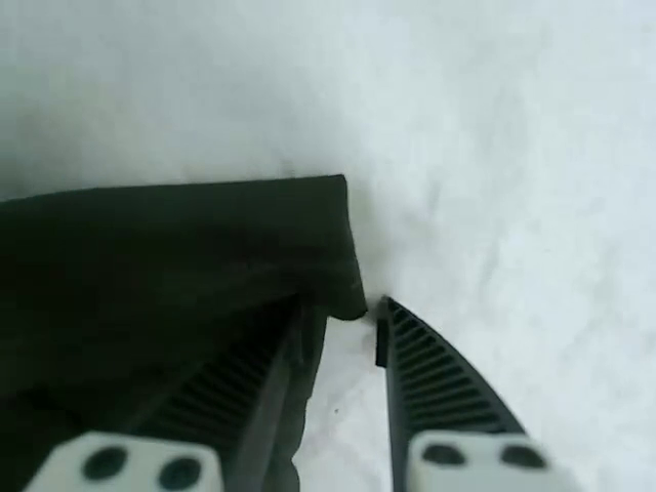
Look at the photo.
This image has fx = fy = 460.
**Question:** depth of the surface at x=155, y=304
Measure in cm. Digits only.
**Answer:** 12.7

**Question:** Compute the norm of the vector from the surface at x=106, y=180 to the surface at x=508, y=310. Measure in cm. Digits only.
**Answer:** 11.1

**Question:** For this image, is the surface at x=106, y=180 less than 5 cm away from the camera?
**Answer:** No.

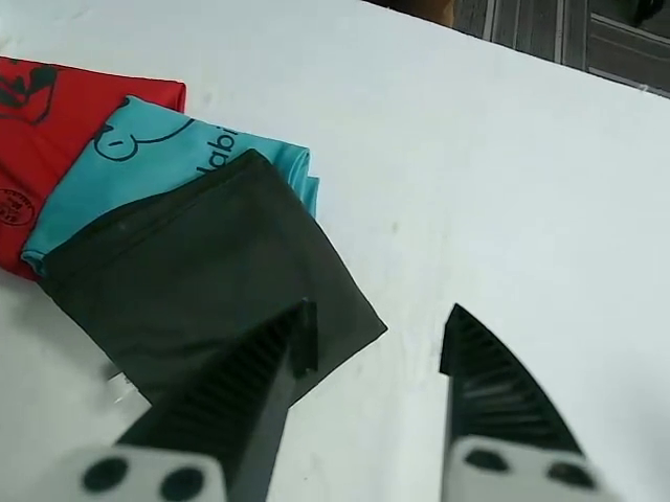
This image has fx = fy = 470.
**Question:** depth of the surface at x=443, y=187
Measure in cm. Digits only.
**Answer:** 40.2

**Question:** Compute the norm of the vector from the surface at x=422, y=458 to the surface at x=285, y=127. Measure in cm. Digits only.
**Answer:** 27.7

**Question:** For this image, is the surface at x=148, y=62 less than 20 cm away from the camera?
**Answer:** No.

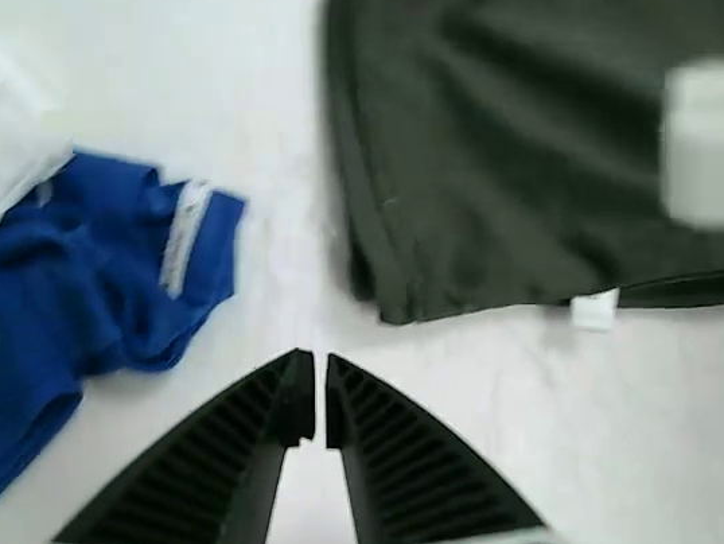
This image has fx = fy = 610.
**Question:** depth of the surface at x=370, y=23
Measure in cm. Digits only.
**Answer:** 27.0

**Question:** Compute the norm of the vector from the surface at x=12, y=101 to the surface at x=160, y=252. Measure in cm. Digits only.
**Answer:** 9.3

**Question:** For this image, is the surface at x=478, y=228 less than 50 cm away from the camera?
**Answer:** Yes.

